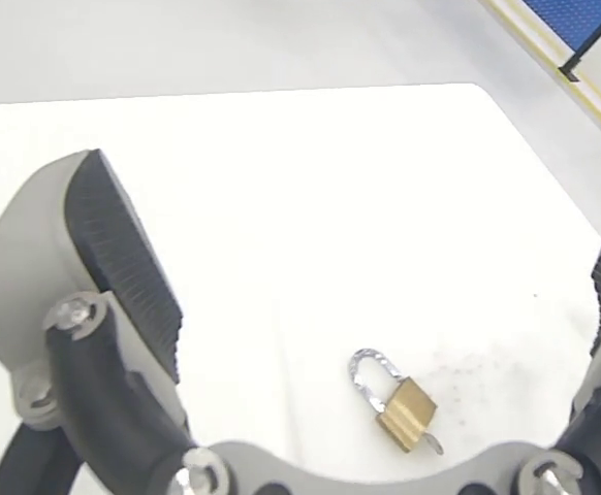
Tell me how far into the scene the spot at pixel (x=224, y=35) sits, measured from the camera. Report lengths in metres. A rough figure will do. 1.66 m.
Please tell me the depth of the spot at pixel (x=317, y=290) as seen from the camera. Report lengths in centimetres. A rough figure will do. 42 cm.
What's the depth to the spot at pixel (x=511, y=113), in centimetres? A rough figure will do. 222 cm.
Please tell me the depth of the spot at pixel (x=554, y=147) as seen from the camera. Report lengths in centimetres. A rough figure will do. 223 cm.
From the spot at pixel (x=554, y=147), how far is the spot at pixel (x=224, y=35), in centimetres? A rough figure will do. 163 cm.
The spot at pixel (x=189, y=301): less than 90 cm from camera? Yep.
